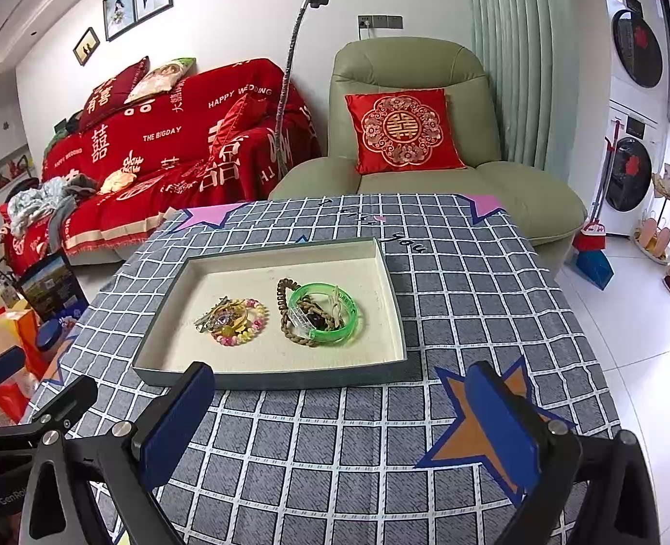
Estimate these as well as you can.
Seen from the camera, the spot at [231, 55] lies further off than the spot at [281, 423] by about 1166 mm.
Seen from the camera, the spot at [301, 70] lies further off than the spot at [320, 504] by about 1266 mm.
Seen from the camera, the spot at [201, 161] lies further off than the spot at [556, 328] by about 1033 mm.
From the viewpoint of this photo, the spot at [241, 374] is 249 mm away.
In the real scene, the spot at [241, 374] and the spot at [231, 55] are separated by 1931 mm, point to point.
